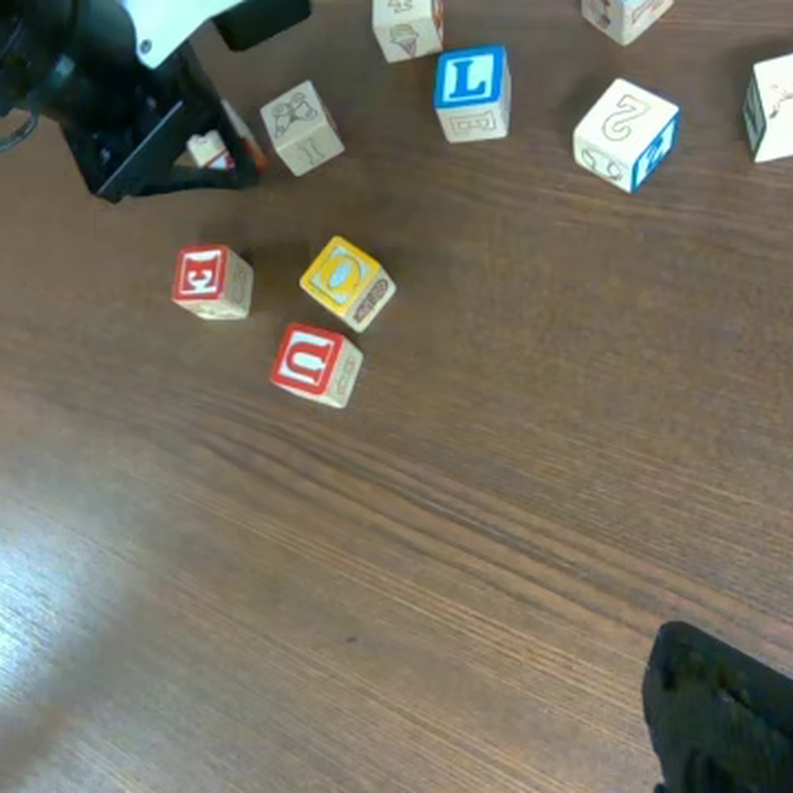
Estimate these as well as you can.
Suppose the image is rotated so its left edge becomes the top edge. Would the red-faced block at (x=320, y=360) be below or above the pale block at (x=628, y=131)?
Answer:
Above
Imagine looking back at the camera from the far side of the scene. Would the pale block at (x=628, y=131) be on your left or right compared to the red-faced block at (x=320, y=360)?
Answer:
Left
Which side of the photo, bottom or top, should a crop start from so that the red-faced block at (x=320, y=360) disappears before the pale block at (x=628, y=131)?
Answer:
Bottom
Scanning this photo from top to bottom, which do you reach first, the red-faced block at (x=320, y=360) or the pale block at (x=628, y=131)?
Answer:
The pale block
